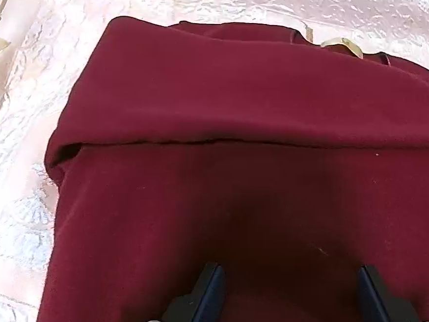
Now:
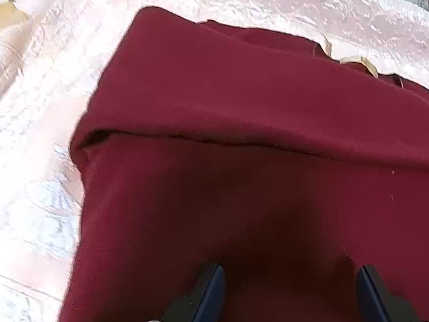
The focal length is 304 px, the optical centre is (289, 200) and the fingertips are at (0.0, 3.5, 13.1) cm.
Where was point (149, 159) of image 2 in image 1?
[119, 167]
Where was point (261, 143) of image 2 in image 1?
[231, 138]
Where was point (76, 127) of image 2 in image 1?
[48, 145]
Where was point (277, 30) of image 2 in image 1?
[253, 22]
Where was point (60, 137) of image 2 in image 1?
[39, 155]
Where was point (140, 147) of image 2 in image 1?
[110, 156]
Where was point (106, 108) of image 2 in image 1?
[75, 122]
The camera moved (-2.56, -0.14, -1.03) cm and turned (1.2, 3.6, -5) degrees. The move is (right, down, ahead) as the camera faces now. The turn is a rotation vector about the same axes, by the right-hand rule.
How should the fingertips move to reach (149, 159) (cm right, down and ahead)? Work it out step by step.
Same point in image 1: (119, 167)
Lens distortion: too large to triangulate
Depth: about 13.8 cm
Right of the camera: about -6.9 cm
Down from the camera: about -2.1 cm
Offset = (right, down, depth) - fingertips = (-6.9, -2.1, 13.8) - (0.0, 3.5, 13.1) = (-6.9, -5.6, 0.7) cm
Would the fingertips close on that exact spot? no
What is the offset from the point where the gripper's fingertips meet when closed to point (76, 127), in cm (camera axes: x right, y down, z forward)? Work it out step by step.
Same point in image 1: (48, 145)
Lens distortion: too large to triangulate
Depth: about 13.6 cm
Right of the camera: about -12.0 cm
Down from the camera: about -4.1 cm
Offset = (right, down, depth) - fingertips = (-12.0, -4.1, 13.6) - (0.0, 3.5, 13.1) = (-12.0, -7.6, 0.5) cm
Would the fingertips close on that exact spot? no
